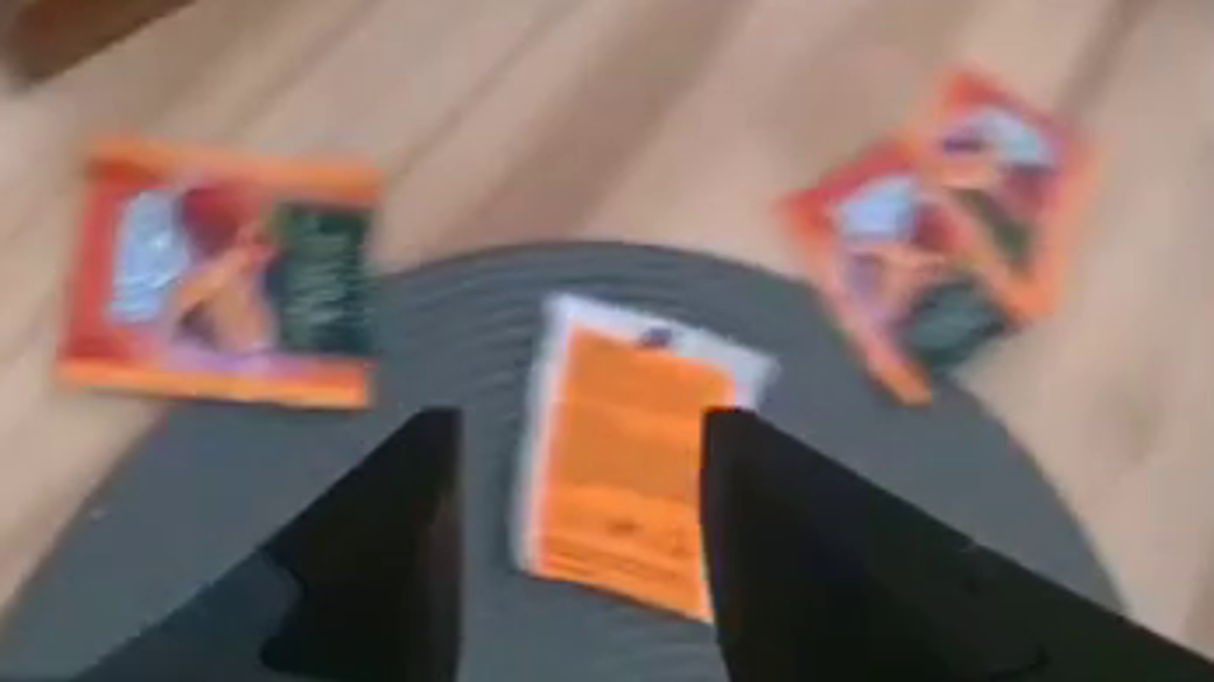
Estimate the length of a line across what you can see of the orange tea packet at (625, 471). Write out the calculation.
Physical size ~ 8.0 cm
Endpoints: (595, 590), (664, 319)
Size in pixels = sqrt((664 - 595)**2 + (590 - 319)**2) = 280 px
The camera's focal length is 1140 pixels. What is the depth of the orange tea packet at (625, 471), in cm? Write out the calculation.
Depth = focal length * physical size / size in pixels = 1140 * 8.0 / 280 = 32.6 cm
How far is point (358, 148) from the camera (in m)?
0.32
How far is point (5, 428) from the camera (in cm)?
26.6
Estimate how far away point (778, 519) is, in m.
0.08
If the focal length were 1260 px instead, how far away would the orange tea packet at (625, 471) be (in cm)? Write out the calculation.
Depth = focal length * physical size / size in pixels = 1260 * 8.0 / 280 = 36.0 cm
